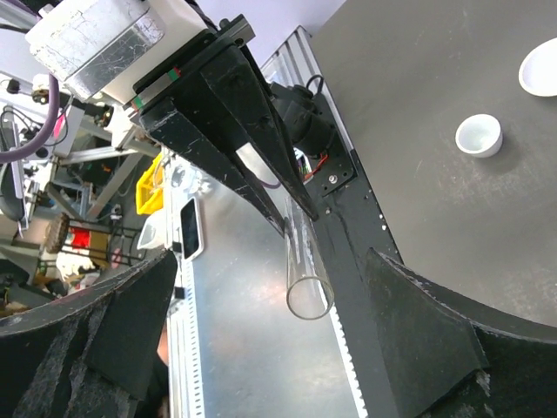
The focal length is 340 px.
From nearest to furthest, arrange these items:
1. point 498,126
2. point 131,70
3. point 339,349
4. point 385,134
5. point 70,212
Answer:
point 131,70, point 498,126, point 339,349, point 385,134, point 70,212

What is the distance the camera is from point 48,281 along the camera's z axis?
11.831 feet

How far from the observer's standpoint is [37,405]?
6.5 cm

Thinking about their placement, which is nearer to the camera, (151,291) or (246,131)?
(151,291)

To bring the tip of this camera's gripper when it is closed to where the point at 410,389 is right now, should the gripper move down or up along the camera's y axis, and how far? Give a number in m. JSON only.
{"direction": "down", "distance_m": 0.033}

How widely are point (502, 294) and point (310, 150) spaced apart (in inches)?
13.06

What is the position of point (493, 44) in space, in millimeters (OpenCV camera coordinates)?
(267, -208, 420)

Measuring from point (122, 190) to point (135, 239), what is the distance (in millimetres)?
712

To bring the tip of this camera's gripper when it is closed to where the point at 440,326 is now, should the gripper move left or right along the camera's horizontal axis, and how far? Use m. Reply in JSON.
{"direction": "right", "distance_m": 0.043}

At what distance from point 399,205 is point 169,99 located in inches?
14.38

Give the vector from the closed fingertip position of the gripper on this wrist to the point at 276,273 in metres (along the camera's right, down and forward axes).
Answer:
(0.000, 0.086, 0.446)

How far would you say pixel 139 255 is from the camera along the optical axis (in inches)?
114.59

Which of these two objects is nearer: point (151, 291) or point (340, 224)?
point (151, 291)

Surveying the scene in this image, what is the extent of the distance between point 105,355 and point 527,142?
1.432 ft

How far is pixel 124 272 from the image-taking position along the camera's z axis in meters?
0.11

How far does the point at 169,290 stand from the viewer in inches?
5.51

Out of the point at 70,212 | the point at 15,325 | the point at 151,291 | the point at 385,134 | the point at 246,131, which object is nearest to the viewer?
the point at 15,325

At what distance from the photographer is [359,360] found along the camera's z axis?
0.44 m

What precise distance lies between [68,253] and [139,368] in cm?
349.3

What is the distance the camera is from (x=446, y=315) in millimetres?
81

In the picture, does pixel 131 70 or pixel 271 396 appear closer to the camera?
pixel 131 70

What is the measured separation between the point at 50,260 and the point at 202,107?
4.08 m

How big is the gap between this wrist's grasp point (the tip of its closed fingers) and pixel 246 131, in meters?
0.08

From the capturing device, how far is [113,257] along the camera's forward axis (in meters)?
3.19

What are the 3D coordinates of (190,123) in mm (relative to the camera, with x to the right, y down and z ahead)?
(-46, -46, 177)

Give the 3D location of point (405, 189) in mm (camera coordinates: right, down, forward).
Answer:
(171, -30, 459)

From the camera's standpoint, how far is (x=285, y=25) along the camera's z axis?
0.73m
